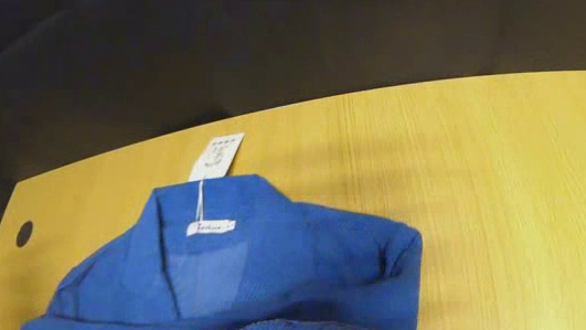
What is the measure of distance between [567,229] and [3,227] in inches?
33.84

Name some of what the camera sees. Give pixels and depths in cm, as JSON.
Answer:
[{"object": "yellow bench", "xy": [573, 272], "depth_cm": 20.5}]

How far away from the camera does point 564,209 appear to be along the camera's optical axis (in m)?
0.241

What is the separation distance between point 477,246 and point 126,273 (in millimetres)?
337

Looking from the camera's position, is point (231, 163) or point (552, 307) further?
point (231, 163)

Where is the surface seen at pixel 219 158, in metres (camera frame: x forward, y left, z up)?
(0.396, 0.084, 0.010)

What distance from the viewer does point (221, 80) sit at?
38.5 centimetres

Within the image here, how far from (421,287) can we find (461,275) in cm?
3.5

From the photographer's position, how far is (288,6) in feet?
0.978

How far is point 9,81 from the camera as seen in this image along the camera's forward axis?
338 millimetres

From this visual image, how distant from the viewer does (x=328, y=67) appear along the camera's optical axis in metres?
0.372

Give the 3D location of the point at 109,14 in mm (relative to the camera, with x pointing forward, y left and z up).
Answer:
(288, 178, 177)

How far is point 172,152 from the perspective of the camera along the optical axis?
443 millimetres

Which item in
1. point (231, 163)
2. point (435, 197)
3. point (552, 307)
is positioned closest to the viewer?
point (552, 307)

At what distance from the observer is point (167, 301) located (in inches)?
11.17

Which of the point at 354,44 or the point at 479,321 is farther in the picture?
the point at 354,44

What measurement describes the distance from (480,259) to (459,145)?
132 millimetres

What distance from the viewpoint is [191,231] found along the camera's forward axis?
13.04 inches
